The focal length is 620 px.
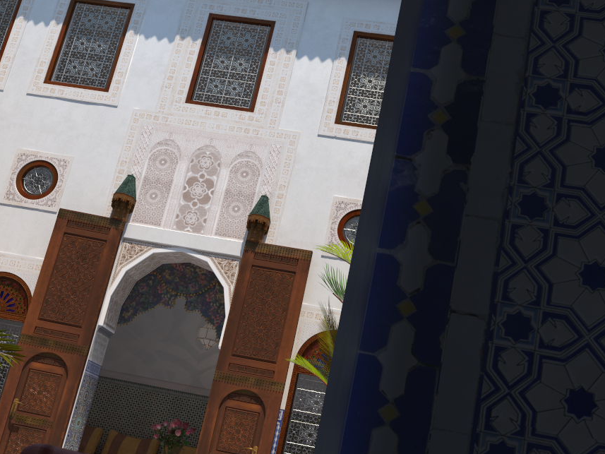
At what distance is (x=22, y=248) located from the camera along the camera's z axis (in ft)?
18.1

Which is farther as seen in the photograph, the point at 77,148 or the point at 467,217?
the point at 77,148

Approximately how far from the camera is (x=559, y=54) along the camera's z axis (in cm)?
32

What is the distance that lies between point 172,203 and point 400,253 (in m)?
5.40

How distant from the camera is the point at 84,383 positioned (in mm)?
5008

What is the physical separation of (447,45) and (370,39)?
601cm

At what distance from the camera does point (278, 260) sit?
17.0 ft

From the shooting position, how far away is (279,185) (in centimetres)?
554

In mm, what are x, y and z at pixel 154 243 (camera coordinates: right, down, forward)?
(-1270, 145, 5413)

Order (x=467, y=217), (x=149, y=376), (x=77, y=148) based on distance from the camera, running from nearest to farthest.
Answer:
(x=467, y=217) → (x=77, y=148) → (x=149, y=376)

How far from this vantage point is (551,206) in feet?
0.94

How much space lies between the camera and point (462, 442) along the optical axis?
0.25 meters

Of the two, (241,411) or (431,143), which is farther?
(241,411)

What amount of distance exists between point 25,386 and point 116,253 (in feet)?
4.34

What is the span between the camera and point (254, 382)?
15.7 ft

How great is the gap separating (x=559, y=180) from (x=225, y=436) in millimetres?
4713

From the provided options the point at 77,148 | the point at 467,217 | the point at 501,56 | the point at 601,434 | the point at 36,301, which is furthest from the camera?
the point at 77,148

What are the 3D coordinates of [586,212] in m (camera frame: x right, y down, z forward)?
(0.13, -0.01, 0.28)

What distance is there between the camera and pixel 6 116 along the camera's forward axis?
6061 mm

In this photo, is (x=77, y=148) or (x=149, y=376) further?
(x=149, y=376)

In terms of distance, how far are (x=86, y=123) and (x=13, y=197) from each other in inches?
36.9

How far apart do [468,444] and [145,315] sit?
768cm

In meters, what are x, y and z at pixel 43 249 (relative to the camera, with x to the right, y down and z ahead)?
(-2.26, 0.20, 5.48)
